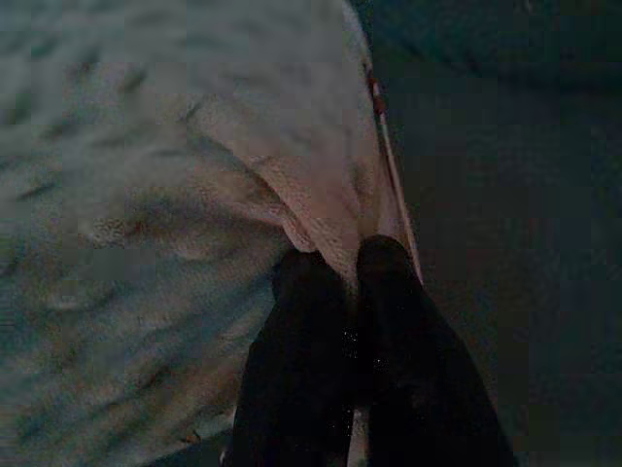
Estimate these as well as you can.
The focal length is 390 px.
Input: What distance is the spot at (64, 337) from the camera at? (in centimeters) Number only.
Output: 8.6
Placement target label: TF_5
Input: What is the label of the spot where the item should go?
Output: The item should go to the spot labelled TF_5.
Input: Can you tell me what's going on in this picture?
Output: In a dimly lit view, two dark gripper fingers are at a pale, bumpy-textured piece of fabric that is creased between their tips.
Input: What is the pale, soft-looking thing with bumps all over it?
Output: A piece of textured fabric.
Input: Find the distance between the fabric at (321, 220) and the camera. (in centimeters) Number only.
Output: 8.0
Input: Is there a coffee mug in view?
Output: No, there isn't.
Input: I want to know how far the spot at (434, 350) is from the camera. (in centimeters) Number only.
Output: 6.1
